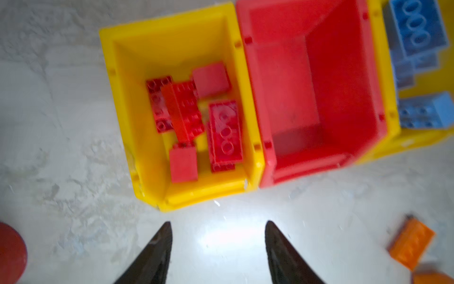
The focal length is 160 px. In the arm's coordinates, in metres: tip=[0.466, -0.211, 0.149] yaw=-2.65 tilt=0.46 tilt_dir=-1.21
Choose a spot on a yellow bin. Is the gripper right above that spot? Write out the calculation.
Yellow bin: pixel (163, 46)
Where the gripper would land: (215, 184)
Gap right in the image ≈ -0.051 m
Gap up in the image ≈ 0.135 m
Image right, in the arm's axes = (cos(yaw), sin(yaw)) = (cos(-2.65), sin(-2.65)) = (-0.882, -0.472)
Image up, in the arm's axes = (-sin(yaw), cos(yaw)) = (0.472, -0.882)
Move = gap right · image right + gap up · image up = -0.051 · (-0.882, -0.472) + 0.135 · (0.472, -0.882) = (0.109, -0.095) m
Goal = tip + move = (0.466, -0.211) + (0.109, -0.095) = (0.575, -0.306) m
Length of the move = √(0.109² + (-0.095)²) = 0.145 m
Lined up (within 0.02 m)? 0.145 ≥ 0.02, so no
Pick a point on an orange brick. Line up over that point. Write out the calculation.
Orange brick: pixel (404, 249)
Where the gripper would land: (215, 184)
Gap right in the image ≈ 0.278 m
Gap up in the image ≈ -0.106 m
Image right, in the arm's axes = (cos(yaw), sin(yaw)) = (cos(-2.65), sin(-2.65)) = (-0.882, -0.472)
Image up, in the arm's axes = (-sin(yaw), cos(yaw)) = (0.472, -0.882)
Move = gap right · image right + gap up · image up = 0.278 · (-0.882, -0.472) + (-0.106) · (0.472, -0.882) = (-0.295, -0.038) m
Goal = tip + move = (0.466, -0.211) + (-0.295, -0.038) = (0.171, -0.249) m
Length of the move = √((-0.295)² + (-0.038)²) = 0.297 m
Lined up to begin with (within 0.02 m)? 0.297 ≥ 0.02, so no
